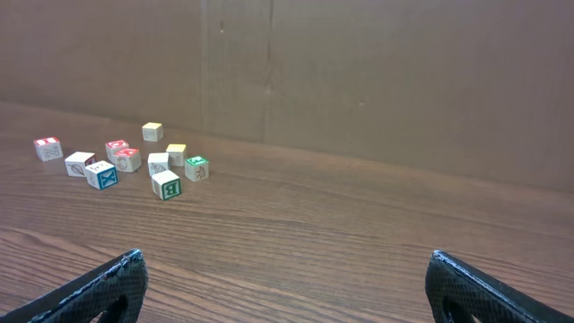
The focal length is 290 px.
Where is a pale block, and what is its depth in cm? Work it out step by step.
Position in the image: (81, 158)
Edges: (80, 152), (80, 176)
Apparent span = 176 − 152 = 24 px
True span ≈ 3.9 cm
Depth = focal length × true span / apparent span = 290 × 3.9 / 24 = 47.1 cm
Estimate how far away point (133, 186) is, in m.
0.45
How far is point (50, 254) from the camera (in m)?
0.32
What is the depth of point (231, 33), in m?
0.57
